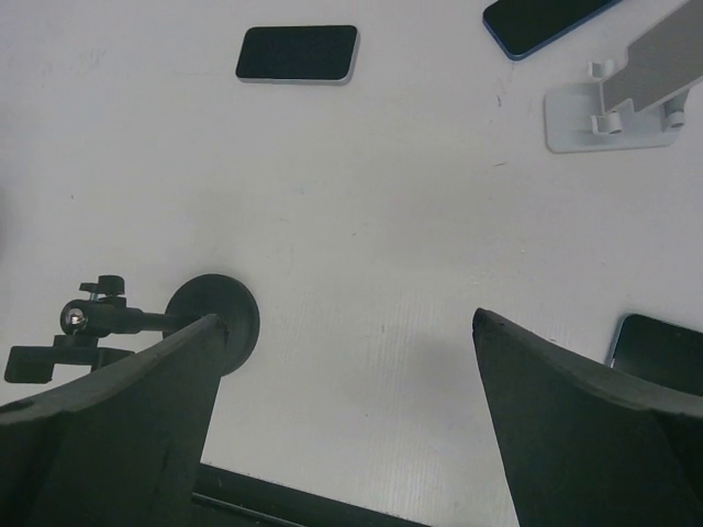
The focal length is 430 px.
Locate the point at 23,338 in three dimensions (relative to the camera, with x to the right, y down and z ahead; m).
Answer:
(-0.412, 0.087, 0.531)

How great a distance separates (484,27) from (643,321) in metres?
0.329

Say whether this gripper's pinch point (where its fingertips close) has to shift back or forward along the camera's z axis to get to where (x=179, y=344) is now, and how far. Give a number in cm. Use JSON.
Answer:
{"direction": "back", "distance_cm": 3.8}

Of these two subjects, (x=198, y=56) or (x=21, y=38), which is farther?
(x=21, y=38)

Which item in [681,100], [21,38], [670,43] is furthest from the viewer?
[21,38]

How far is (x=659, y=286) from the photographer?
1.203 feet

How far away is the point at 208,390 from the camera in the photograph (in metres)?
0.130

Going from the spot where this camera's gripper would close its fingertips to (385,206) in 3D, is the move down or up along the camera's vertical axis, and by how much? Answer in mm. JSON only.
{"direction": "up", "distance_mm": 82}

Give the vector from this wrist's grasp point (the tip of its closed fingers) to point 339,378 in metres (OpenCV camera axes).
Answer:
(-0.011, 0.090, 0.273)

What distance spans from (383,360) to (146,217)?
33.3 cm

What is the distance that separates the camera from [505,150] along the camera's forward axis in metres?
0.420

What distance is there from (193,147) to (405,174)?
0.262 meters

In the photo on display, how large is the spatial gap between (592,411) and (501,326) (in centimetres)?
4.8

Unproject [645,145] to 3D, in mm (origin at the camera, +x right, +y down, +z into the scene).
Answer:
(266, -113, 386)

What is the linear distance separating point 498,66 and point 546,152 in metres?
0.106

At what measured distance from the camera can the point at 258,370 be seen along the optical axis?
1.463ft

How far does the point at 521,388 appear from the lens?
0.107m

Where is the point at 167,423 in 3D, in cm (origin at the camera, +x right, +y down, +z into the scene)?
(-4.4, 3.7, 10.2)

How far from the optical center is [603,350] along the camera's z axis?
1.210 feet

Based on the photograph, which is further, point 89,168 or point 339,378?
point 89,168

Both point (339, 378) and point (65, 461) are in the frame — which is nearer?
point (65, 461)

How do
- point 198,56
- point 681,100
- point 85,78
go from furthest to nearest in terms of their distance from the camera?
point 85,78
point 198,56
point 681,100

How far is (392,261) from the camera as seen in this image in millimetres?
430

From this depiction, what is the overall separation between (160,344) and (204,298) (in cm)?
36.2

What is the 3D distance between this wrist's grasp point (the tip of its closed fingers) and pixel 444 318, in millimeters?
274

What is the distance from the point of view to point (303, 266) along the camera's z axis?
1.487 ft

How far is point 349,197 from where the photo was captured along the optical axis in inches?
17.85
